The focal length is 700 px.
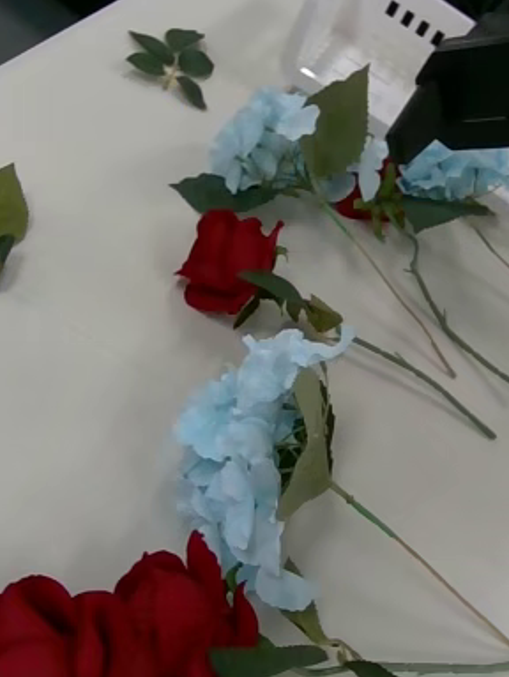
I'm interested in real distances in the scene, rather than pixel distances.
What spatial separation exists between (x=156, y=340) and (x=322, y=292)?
0.584 feet

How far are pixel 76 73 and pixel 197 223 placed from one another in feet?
0.678

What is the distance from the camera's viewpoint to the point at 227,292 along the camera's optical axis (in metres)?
0.540

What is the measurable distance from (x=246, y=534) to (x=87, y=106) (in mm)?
456

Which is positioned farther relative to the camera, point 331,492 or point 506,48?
point 331,492

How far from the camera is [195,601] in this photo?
339mm

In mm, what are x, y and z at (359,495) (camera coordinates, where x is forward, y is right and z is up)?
(496, 77, -115)

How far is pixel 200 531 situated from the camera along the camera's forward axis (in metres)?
0.389

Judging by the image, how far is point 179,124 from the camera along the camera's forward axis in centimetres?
70.0

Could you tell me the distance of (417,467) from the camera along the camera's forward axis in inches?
21.11

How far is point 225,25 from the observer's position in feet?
2.878

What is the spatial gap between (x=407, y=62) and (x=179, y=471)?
787 mm

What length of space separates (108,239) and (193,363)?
128 millimetres

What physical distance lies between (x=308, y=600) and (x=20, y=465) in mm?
184

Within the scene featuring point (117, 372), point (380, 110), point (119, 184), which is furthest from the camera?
point (380, 110)

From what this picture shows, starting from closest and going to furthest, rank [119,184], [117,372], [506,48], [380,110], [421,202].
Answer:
[506,48], [117,372], [119,184], [421,202], [380,110]

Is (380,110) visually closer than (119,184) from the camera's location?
No

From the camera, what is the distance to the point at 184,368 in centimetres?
50.7

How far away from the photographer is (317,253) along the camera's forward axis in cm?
65.9

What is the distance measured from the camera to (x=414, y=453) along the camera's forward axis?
0.544m

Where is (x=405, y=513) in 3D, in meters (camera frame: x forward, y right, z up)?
(0.501, 0.112, -0.130)

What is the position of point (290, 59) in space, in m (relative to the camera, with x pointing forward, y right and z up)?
(0.834, 0.044, 0.331)

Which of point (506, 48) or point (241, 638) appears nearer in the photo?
point (241, 638)
